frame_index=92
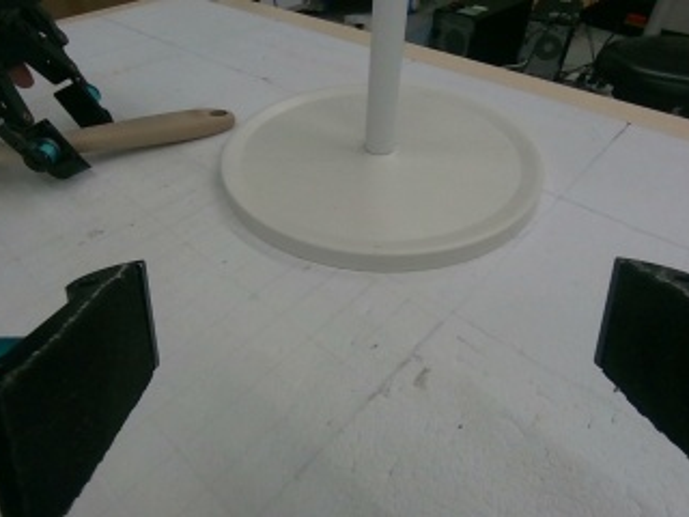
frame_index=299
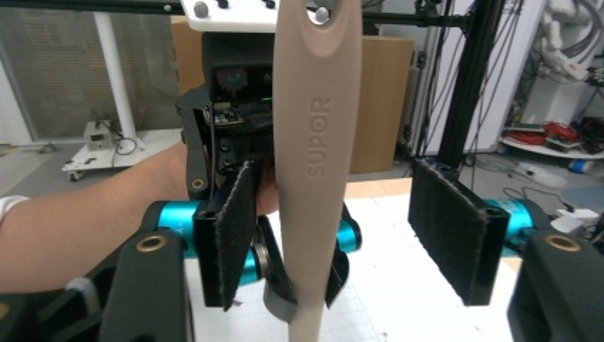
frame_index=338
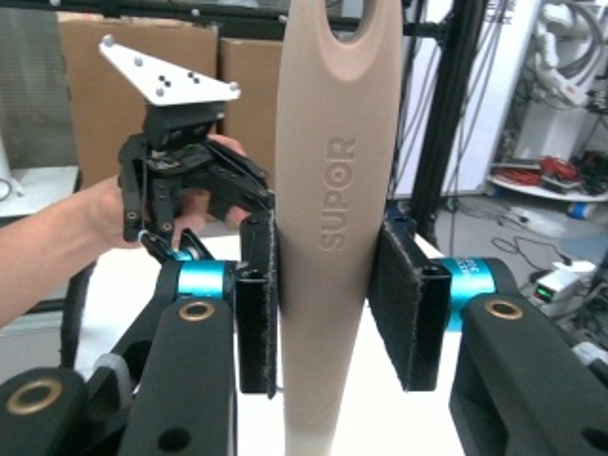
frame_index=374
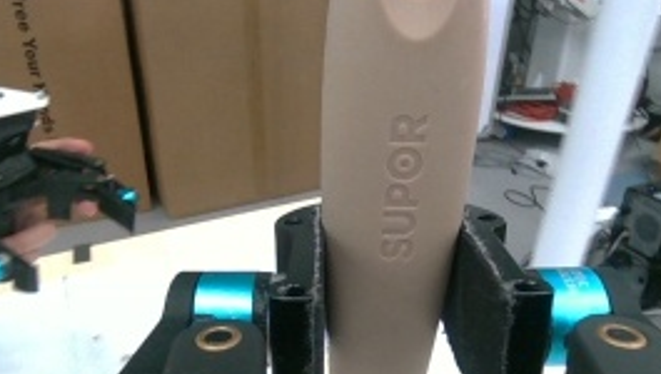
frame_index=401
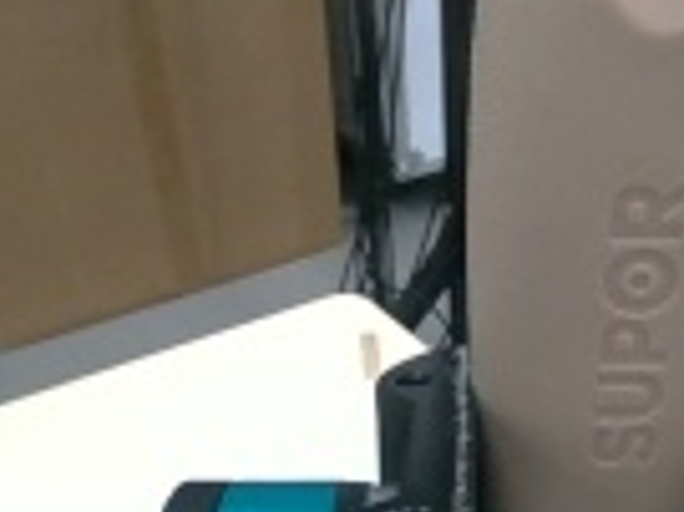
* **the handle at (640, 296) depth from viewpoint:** 8.0 centimetres
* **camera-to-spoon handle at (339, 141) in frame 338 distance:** 8.1 centimetres
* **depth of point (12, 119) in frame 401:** 195.4 centimetres
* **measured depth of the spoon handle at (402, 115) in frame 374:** 7.9 centimetres
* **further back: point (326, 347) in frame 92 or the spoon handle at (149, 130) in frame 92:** the spoon handle at (149, 130) in frame 92
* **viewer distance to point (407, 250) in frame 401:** 232.1 centimetres
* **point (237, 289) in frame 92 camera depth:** 23.3 centimetres
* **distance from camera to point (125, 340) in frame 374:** 54.7 centimetres
